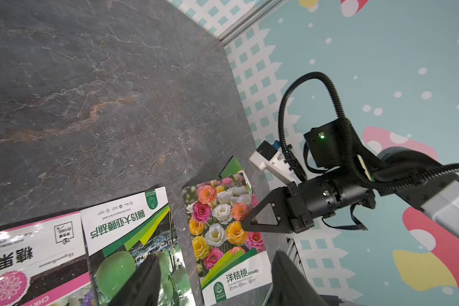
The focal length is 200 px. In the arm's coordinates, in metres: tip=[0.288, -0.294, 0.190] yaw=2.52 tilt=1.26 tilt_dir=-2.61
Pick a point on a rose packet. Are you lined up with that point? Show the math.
Rose packet: at (12, 286)
Spot straight below the gripper: (71, 280)
Error right in the image ~ -0.042 m
Error up in the image ~ -0.005 m
Image right, in the arm's axes = (cos(yaw), sin(yaw)) = (cos(2.52), sin(2.52)) = (-0.813, 0.582)
Image up, in the arm's axes = (-sin(yaw), cos(yaw)) = (-0.582, -0.813)
Move = error right * image right + error up * image up = -0.042 * (-0.813, 0.582) + (-0.005) * (-0.582, -0.813) = (0.037, -0.020) m
New position = tip + move = (0.288, -0.294) + (0.037, -0.020) = (0.325, -0.314) m
Distance to move = sqrt(0.037**2 + (-0.020)**2) = 0.042 m
Lined up (within 0.02 m)? 0.042 >= 0.02, so no
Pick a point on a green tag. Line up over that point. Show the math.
Green tag: at (151, 194)
Spot straight below the gripper: (71, 280)
Error right in the image ~ 0.066 m
Error up in the image ~ 0.102 m
Image right, in the arm's axes = (cos(yaw), sin(yaw)) = (cos(2.52), sin(2.52)) = (-0.813, 0.582)
Image up, in the arm's axes = (-sin(yaw), cos(yaw)) = (-0.582, -0.813)
Move = error right * image right + error up * image up = 0.066 * (-0.813, 0.582) + 0.102 * (-0.582, -0.813) = (-0.113, -0.045) m
New position = tip + move = (0.288, -0.294) + (-0.113, -0.045) = (0.175, -0.339) m
Distance to move = sqrt((-0.113)**2 + (-0.045)**2) = 0.122 m
Lined up to begin with (within 0.02 m)? 0.122 >= 0.02, so no
